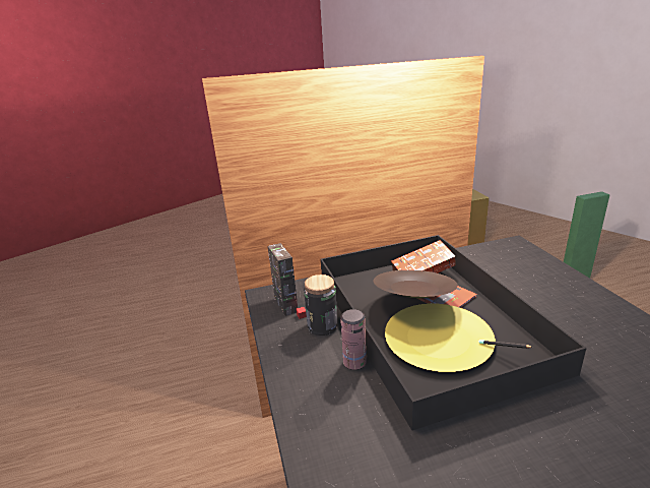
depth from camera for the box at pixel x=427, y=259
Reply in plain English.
It's about 1.273 meters away.
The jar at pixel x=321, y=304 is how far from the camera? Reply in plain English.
About 1.063 meters.
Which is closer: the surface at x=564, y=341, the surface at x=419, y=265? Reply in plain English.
The surface at x=564, y=341 is in front.
